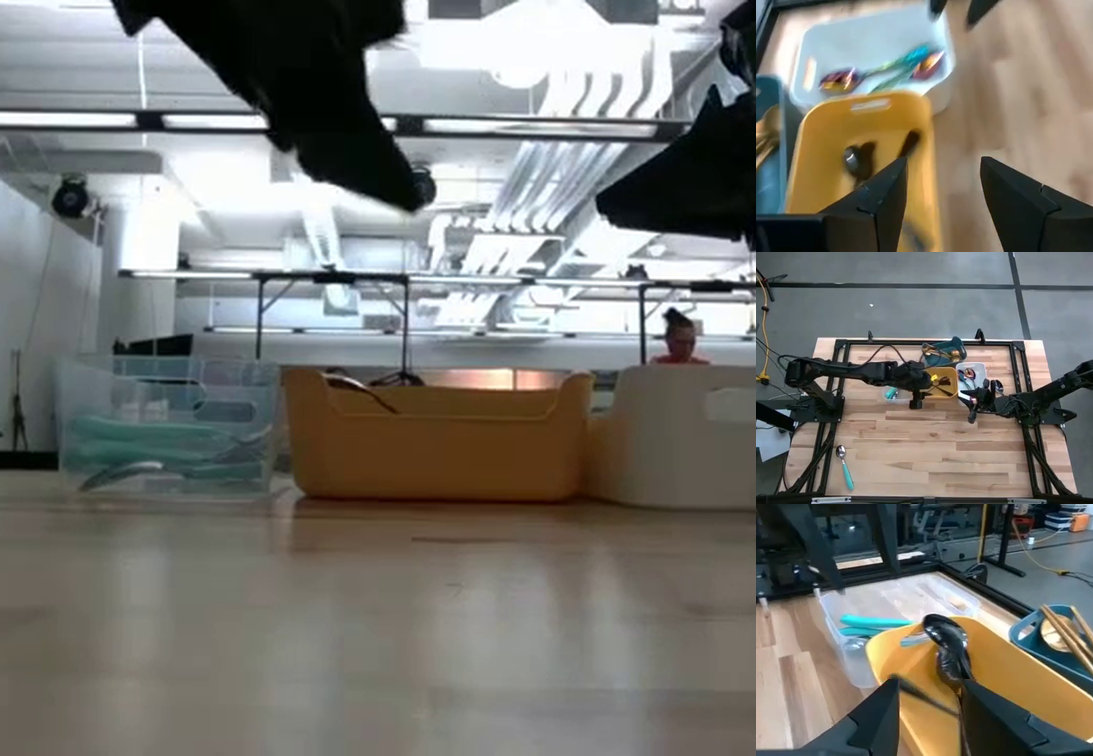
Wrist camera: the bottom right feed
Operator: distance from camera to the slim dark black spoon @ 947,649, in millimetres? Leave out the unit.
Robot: 327
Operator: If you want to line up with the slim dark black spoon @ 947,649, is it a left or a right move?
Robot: right
